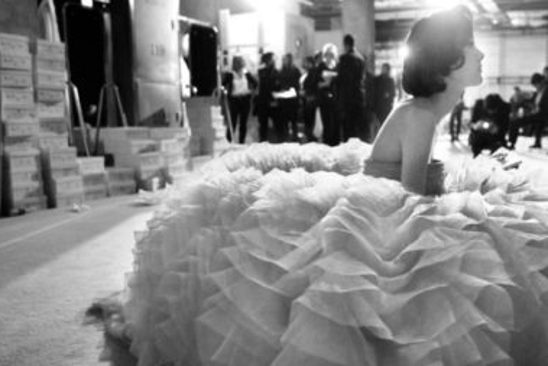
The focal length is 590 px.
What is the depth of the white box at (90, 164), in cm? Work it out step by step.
Edge pixels: (78, 166), (104, 164)
Physical size ≈ 24.4 cm
Size in the image = √((104 − 78)² + (166 − 164)²) = 26 px
Depth = focal length × physical size / size in the image = 590 × 24.4 / 26 = 553.7 cm
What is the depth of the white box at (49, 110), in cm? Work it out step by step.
Edge pixels: (36, 110), (67, 110)
Physical size ≈ 26.2 cm
Size in the image = 67 − 36 = 31 px
Depth = focal length × physical size / size in the image = 590 × 26.2 / 31 = 498.6 cm
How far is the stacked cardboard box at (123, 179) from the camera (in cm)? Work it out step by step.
Edge pixels: (106, 181), (137, 181)
Physical size ≈ 30.1 cm
Size in the image = 137 − 106 = 31 px
Depth = focal length × physical size / size in the image = 590 × 30.1 / 31 = 572.9 cm
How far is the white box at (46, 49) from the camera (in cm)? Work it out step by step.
Edge pixels: (31, 47), (65, 52)
Physical size ≈ 28.3 cm
Size in the image = √((65 − 31)² + (52 − 47)²) = 34 px
Depth = focal length × physical size / size in the image = 590 × 28.3 / 34 = 491.1 cm
